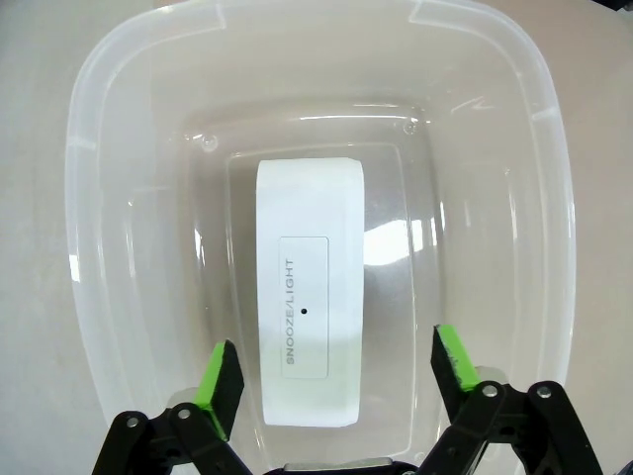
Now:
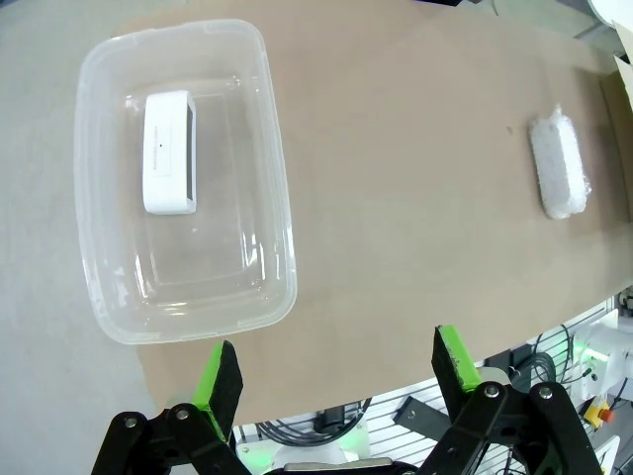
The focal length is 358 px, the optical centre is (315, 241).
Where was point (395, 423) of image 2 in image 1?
out of view
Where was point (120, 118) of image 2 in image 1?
[182, 181]
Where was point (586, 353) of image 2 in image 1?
out of view
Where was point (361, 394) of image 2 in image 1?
out of view
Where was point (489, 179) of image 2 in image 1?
out of view
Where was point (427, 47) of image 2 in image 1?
out of view
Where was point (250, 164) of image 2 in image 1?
[441, 285]
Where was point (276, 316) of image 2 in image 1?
out of view
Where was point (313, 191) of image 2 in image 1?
[523, 325]
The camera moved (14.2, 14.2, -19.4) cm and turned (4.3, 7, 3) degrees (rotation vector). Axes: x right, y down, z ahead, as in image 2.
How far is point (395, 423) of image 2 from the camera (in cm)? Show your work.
Same point in image 1: out of view, so can't triangulate
Estimated depth ≈ 62.3 cm
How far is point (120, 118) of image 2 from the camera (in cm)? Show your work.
Same point in image 1: (182, 181)
Lens distortion: too large to triangulate
Estimated depth ≈ 39.6 cm
